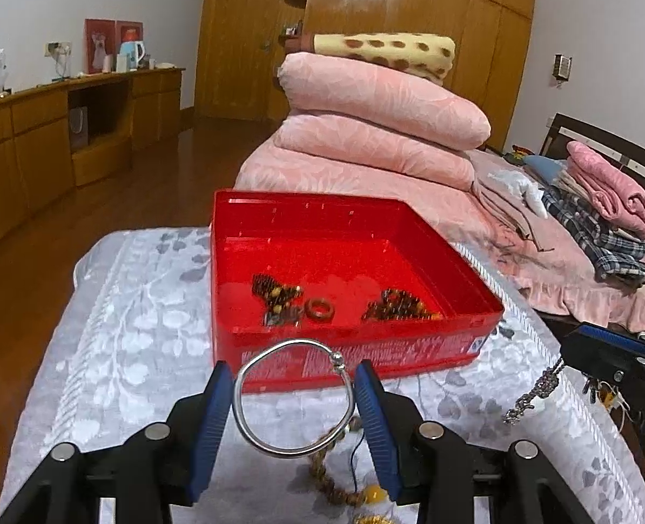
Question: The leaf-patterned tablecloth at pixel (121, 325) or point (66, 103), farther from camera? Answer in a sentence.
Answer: Point (66, 103) is the farther one.

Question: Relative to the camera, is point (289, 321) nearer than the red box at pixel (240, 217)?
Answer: yes

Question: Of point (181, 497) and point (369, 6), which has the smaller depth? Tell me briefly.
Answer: Point (181, 497).

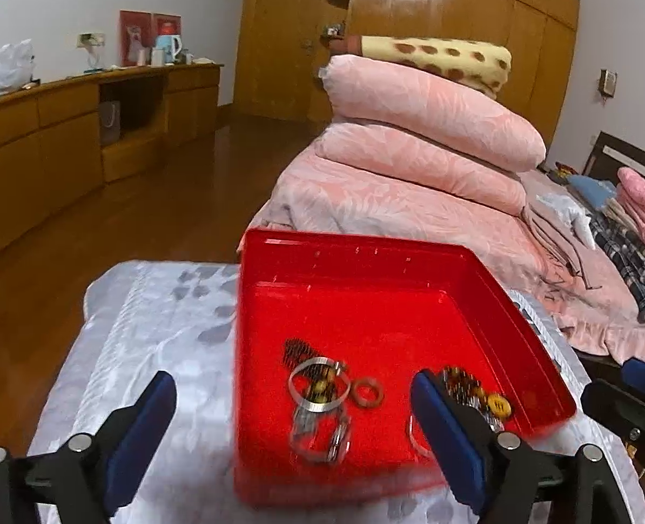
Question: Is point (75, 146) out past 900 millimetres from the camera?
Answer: yes

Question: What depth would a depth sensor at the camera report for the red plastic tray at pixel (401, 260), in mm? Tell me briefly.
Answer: Roughly 349 millimetres from the viewpoint.

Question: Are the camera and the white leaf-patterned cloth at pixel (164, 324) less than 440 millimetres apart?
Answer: yes

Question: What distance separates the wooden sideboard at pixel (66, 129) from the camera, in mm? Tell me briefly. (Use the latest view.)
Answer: Maybe 1057 millimetres.

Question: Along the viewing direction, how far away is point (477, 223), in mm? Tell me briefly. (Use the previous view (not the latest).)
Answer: Somewhere near 819 millimetres.

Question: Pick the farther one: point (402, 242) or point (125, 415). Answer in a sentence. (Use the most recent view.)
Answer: It would be point (402, 242).

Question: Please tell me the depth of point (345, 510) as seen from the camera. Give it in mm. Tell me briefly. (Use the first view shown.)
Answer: Looks like 162 millimetres.

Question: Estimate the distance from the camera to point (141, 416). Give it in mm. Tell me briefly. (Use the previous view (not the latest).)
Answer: Roughly 185 millimetres.

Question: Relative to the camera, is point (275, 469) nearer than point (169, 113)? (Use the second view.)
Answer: yes

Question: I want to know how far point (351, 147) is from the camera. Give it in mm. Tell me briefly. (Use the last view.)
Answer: 840 millimetres or so.

